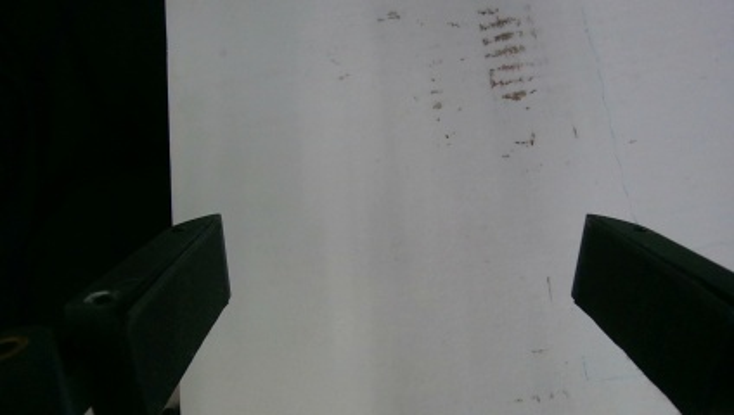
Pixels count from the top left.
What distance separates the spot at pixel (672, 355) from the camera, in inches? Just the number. 2.8
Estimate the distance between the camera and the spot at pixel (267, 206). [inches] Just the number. 9.7
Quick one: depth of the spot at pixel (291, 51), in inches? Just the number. 10.3
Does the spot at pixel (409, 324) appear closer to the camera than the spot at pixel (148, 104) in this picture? Yep.
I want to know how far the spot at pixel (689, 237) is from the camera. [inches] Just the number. 9.5
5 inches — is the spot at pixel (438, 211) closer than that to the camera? Nope.
